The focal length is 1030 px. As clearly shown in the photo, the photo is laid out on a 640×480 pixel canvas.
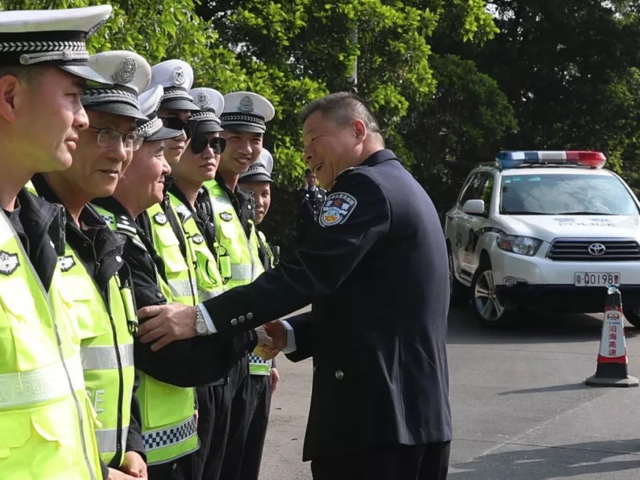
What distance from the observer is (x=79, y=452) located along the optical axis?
6.87 ft

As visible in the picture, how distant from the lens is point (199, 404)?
399 centimetres

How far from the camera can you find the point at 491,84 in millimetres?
22725

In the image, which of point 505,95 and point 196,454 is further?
point 505,95

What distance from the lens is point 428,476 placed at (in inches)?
147

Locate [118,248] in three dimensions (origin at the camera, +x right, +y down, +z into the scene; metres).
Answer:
(-0.56, 0.02, 2.87)

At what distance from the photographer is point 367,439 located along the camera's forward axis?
3.55m

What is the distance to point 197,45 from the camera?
355 inches

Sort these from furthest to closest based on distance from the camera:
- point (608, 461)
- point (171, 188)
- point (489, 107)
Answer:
point (489, 107) → point (608, 461) → point (171, 188)

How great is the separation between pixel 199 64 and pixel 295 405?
323 centimetres

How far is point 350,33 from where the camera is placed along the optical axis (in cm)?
1482

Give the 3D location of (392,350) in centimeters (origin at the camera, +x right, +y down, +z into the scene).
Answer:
(25, 38, 359)

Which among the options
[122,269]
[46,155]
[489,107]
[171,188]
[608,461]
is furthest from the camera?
[489,107]

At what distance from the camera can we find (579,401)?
27.6 ft

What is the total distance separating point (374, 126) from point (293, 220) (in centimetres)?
1326

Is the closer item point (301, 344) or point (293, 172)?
point (301, 344)

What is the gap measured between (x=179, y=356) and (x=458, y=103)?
791 inches

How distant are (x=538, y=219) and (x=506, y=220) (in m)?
0.37

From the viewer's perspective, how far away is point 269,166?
26.0 feet

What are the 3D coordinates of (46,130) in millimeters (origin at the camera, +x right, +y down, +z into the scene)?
(-583, -234, 2207)

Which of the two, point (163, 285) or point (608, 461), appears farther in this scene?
point (608, 461)

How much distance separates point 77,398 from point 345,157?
1969mm

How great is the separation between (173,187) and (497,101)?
19022mm
